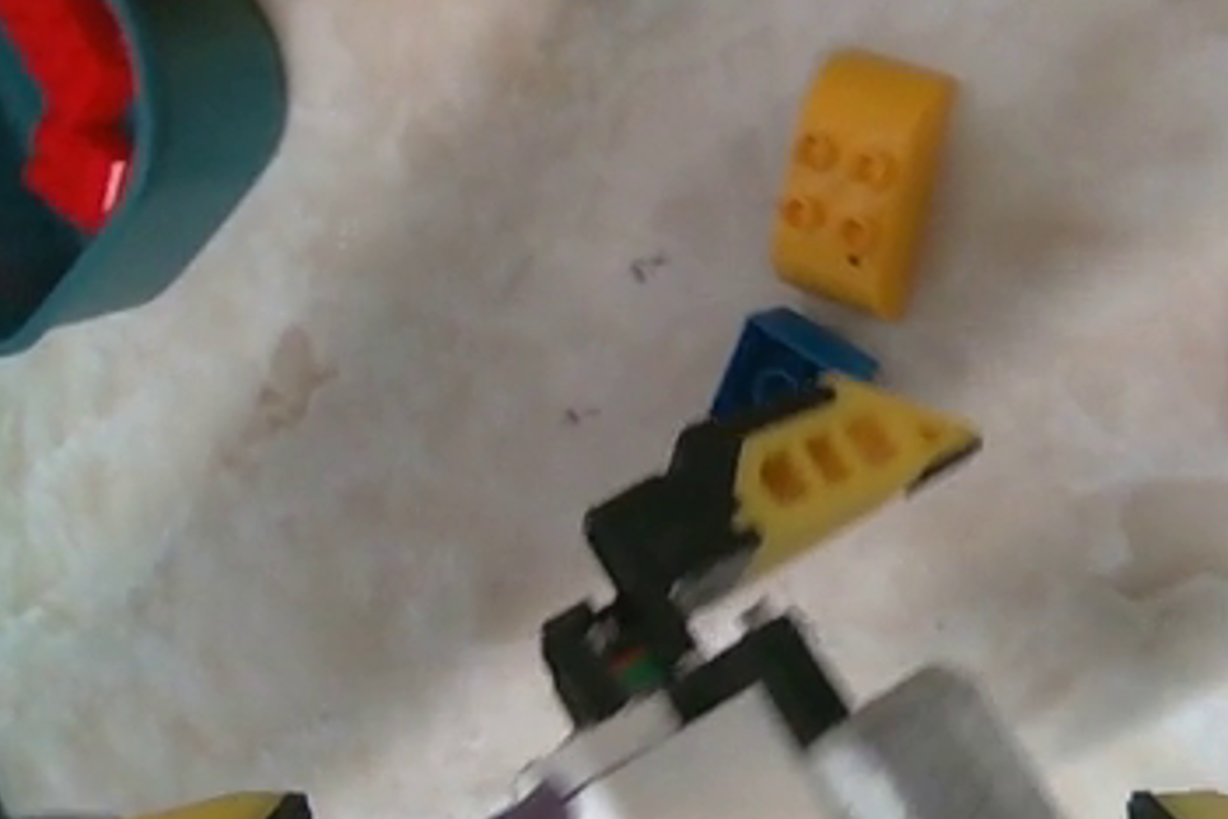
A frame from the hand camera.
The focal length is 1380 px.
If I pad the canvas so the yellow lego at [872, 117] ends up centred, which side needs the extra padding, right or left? Right
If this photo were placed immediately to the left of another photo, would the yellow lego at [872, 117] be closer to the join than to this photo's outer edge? Yes
